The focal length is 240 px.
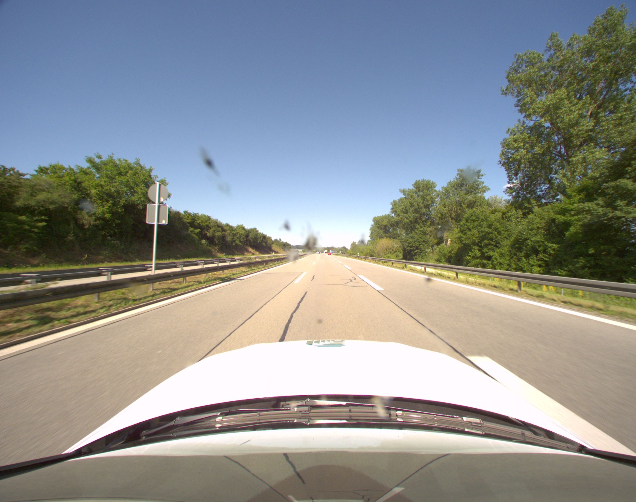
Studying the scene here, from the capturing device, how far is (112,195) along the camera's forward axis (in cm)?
2842

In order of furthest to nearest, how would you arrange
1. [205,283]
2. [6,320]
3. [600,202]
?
[600,202] → [205,283] → [6,320]

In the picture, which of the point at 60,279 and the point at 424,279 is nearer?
the point at 60,279

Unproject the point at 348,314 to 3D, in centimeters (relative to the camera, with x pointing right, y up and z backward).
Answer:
(64, -156, -579)

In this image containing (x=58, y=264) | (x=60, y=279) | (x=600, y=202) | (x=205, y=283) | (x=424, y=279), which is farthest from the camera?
(x=58, y=264)

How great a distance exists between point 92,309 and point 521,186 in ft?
159

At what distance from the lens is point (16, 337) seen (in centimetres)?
427

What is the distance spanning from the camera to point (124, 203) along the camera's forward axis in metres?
29.2

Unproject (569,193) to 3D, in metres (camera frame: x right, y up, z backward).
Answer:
(22.69, 5.05, -21.83)

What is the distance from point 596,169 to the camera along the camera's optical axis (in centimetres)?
1839

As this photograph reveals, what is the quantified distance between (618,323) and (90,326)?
445 inches

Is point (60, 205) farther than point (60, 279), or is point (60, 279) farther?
point (60, 205)

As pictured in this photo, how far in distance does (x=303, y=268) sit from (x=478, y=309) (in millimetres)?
16970

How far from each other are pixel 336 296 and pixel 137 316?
547cm

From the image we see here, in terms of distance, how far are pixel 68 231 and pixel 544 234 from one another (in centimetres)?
4942

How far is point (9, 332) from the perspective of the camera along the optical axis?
4298mm

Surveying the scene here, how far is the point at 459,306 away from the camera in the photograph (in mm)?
6408

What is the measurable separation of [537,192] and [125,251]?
189ft

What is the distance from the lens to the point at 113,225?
29967 mm

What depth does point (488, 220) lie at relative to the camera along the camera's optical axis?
38628 mm

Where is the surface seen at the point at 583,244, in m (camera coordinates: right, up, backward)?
(23.79, 0.45, -21.70)

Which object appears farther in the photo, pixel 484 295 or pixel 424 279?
pixel 424 279

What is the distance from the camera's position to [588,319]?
16.9 ft
